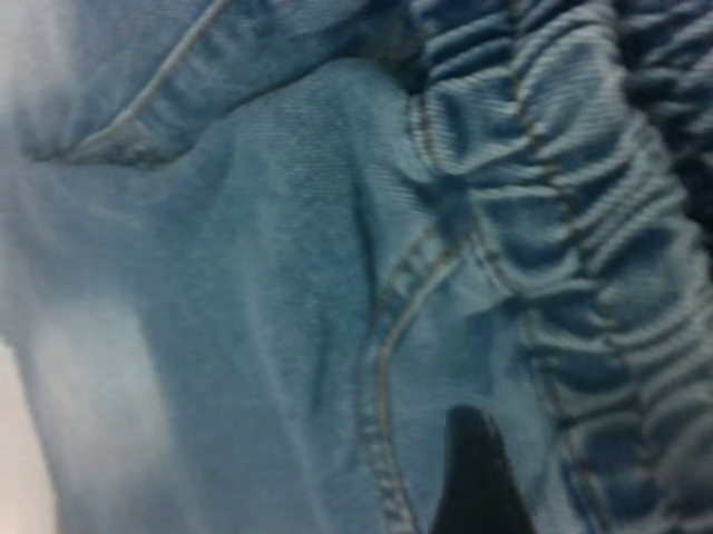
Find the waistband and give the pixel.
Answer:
(578, 221)

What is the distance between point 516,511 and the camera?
9.0cm

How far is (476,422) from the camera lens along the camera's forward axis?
116 mm

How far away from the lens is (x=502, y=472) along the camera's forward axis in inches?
3.94
